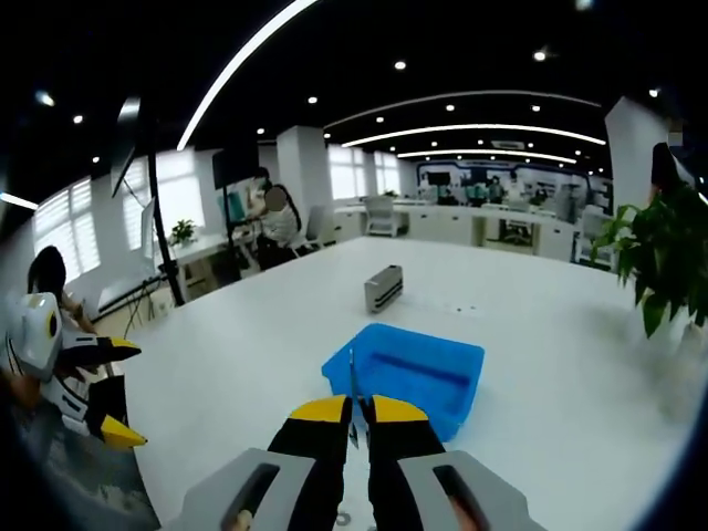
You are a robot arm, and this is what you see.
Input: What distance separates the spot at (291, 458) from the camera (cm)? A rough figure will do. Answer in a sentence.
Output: The depth of the spot at (291, 458) is 5 centimeters.
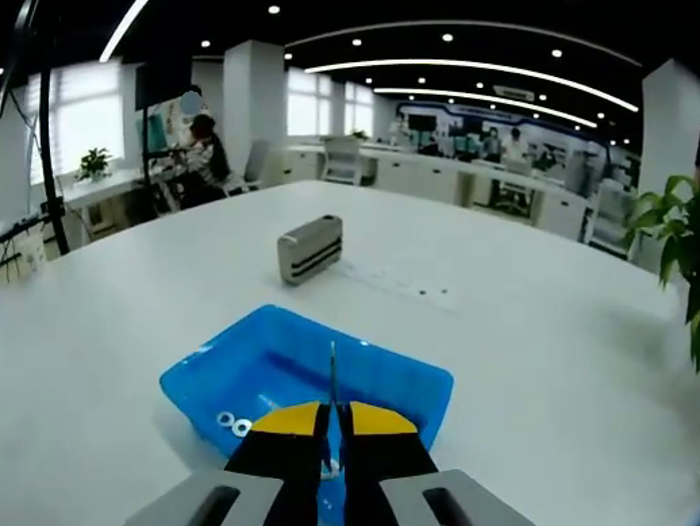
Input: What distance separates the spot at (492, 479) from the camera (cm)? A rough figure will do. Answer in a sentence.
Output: The depth of the spot at (492, 479) is 14 centimeters.
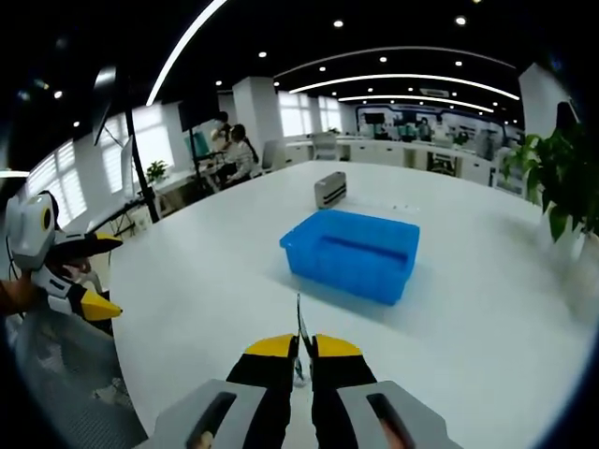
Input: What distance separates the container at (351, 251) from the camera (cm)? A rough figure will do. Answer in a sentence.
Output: The depth of the container at (351, 251) is 31 centimeters.
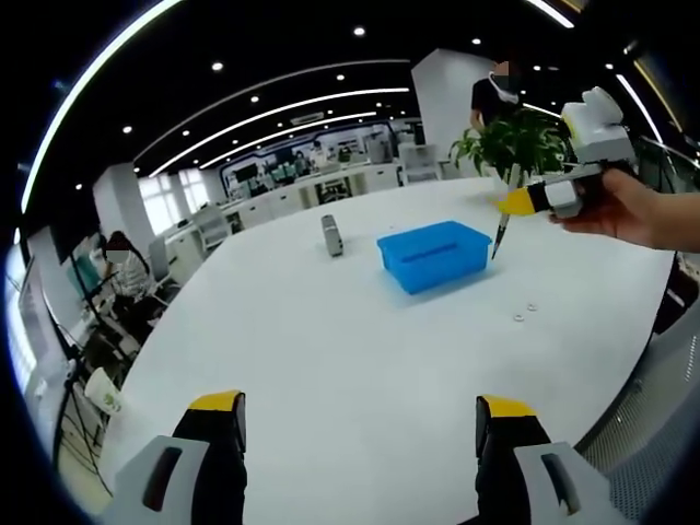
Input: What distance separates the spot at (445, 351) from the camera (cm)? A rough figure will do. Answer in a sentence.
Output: The depth of the spot at (445, 351) is 24 centimeters.
